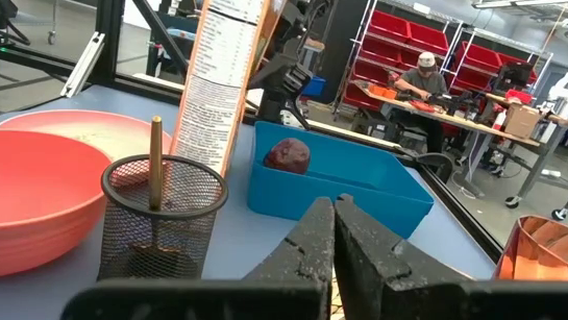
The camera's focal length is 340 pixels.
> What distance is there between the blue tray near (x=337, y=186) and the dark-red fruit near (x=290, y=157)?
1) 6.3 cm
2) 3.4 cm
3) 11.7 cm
3) 11.7 cm
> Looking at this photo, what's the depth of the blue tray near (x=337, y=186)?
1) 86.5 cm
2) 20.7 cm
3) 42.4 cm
3) 42.4 cm
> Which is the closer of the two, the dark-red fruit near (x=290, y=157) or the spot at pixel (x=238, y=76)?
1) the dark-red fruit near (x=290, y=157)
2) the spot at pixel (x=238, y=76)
2) the spot at pixel (x=238, y=76)
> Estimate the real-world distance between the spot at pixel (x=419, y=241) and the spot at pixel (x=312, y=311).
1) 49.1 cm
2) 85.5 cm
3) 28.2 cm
1) 49.1 cm
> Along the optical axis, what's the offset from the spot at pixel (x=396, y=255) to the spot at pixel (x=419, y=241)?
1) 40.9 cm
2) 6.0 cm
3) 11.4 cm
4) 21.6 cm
1) 40.9 cm
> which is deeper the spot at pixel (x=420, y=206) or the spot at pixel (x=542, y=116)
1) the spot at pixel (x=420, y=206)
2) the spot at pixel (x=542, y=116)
2) the spot at pixel (x=542, y=116)
